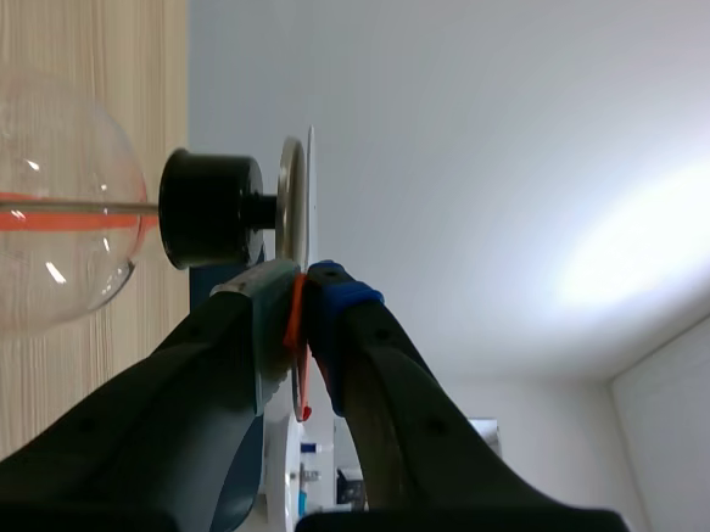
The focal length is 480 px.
Along the optical axis, pixel (512,421) is offset behind pixel (42,368) by 2.45 meters.
The actual distance between pixel (348,166) and the thin orange-red strip near (297,324) is close to 1.28 meters.
From the camera's viewpoint, the farther of pixel (348,166) and the thin orange-red strip near (297,324) is pixel (348,166).
In the depth comparison of pixel (699,510) and pixel (582,364), the closer one is pixel (699,510).
Checking pixel (373,116) against pixel (458,190), the farther from the camera turns out to be pixel (458,190).
The direct distance between pixel (582,364) and pixel (458,190) works out to 1.64 meters.
The 3D distance between pixel (699,510) and pixel (42,368) comes to 2.72 meters.
